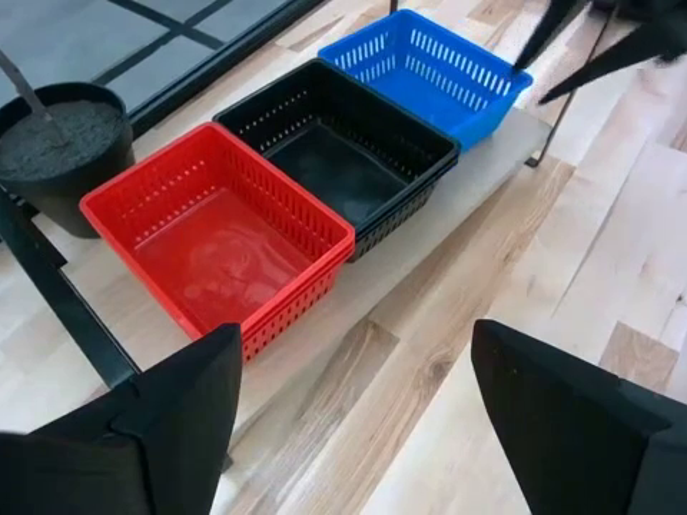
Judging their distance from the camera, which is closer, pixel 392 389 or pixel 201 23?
pixel 392 389

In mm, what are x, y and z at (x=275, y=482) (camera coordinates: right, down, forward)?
(-47, 155, 313)

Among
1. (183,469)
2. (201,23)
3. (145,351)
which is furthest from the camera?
(201,23)

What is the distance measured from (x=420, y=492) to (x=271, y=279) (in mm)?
177

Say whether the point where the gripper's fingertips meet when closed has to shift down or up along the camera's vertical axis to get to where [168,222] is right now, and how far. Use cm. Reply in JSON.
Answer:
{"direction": "up", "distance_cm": 4.7}

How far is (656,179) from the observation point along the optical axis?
0.48 meters

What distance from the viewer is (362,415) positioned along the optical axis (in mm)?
340

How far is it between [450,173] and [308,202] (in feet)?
0.55

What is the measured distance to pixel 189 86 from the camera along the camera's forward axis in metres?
0.54

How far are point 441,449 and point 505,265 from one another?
17.2 cm

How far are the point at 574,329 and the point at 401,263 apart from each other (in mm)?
152

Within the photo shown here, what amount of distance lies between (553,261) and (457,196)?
0.10 metres

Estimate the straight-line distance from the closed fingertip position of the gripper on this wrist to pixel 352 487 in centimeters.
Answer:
24.5

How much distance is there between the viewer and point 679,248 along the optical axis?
16.92 inches

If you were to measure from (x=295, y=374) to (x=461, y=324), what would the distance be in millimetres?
150

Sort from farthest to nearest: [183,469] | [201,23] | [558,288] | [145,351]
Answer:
[201,23], [558,288], [145,351], [183,469]

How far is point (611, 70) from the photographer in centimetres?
30.1

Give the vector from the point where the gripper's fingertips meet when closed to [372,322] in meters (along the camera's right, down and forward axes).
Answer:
(0.020, 0.033, 0.273)

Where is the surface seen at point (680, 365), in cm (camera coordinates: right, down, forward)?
(25.7, 8.3, 36.8)

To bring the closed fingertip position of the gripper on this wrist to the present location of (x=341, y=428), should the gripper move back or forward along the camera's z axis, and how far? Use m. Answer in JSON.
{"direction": "forward", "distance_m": 0.225}

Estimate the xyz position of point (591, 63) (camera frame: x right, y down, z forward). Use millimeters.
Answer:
(159, -125, 308)

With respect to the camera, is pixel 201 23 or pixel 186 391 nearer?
pixel 186 391

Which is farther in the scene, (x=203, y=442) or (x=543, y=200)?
(x=543, y=200)

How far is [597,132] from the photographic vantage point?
51.3 cm

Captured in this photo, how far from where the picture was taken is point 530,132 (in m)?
0.45

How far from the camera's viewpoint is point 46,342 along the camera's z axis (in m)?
0.37

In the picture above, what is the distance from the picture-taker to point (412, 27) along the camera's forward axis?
0.45m
